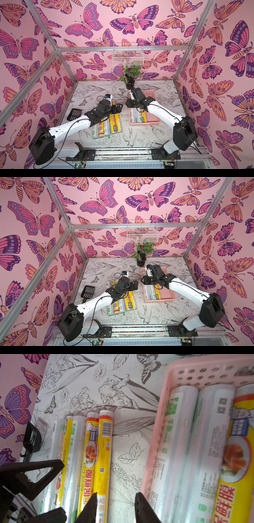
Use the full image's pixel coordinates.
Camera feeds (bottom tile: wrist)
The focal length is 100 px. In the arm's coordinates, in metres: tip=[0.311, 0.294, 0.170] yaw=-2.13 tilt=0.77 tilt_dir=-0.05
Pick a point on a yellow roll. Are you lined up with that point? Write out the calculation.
Yellow roll: pixel (104, 455)
Spot straight below the gripper: (146, 477)
Offset right in the picture: about -0.093 m
Offset up in the picture: about 0.050 m
Picture right, in the arm's axes = (cos(yaw), sin(yaw)) = (cos(-2.13), sin(-2.13)) = (-0.531, -0.848)
Picture up, in the arm's axes = (-sin(yaw), cos(yaw)) = (0.848, -0.531)
Move = offset right * picture right + offset up * picture up = -0.093 * (-0.531, -0.848) + 0.050 * (0.848, -0.531) = (0.092, 0.052) m
New position = tip + move = (0.311, 0.294) + (0.092, 0.052) = (0.403, 0.346) m
Distance to move = sqrt(0.092^2 + 0.052^2) = 0.106 m
Lined up (within 0.02 m)? 0.106 >= 0.02, so no
